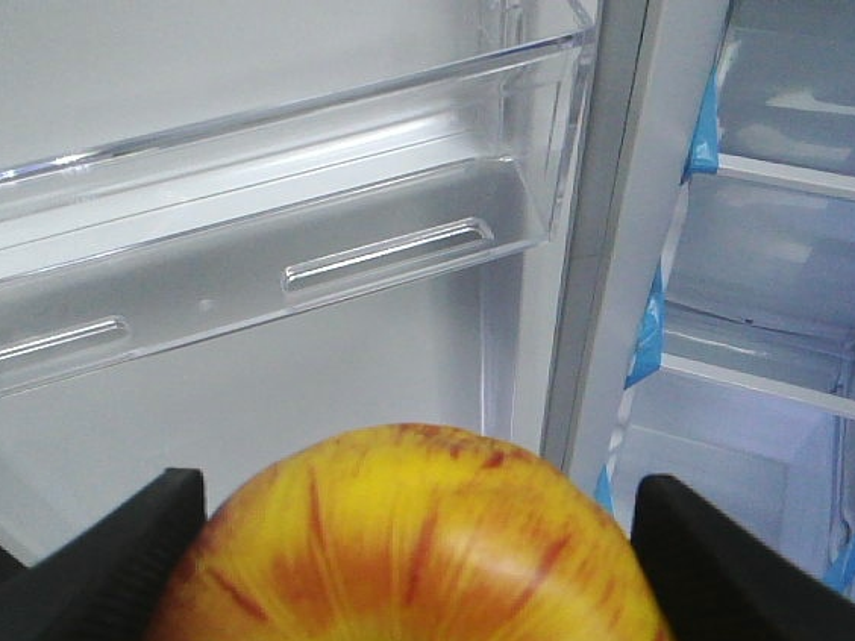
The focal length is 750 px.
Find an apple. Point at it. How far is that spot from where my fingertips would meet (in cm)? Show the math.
Where the fingertips would meet: pixel (427, 522), depth ≈ 12.0 cm
Apple: pixel (407, 575), depth ≈ 8.7 cm
Forward = object depth - fingertip depth = 8.7 - 12.0 = -3.3 cm
Right of the fingertips ≈ -0.2 cm
Down from the fingertips ≈ -0.2 cm
Total distance = sqrt(forward^2 + right^2 + down^2) = sqrt((-3.3)^2 + (-0.2)^2 + (-0.2)^2) = 3.3 cm
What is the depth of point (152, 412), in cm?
41.5
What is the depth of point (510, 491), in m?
0.094
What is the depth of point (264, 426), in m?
0.459
